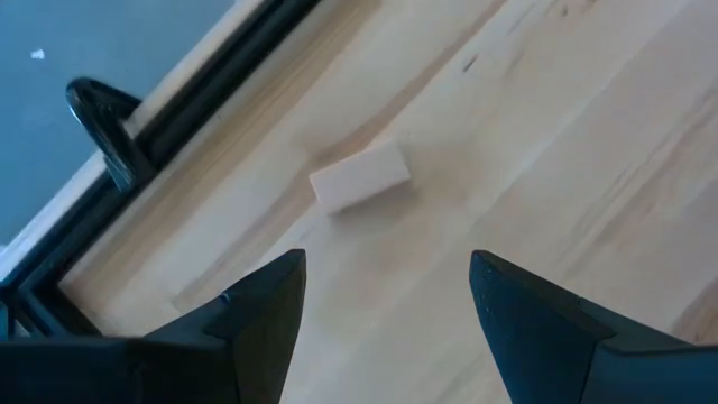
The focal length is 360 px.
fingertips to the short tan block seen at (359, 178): 13 cm
